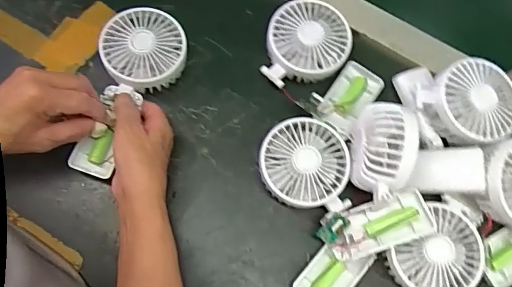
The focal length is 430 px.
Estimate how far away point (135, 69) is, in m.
0.43
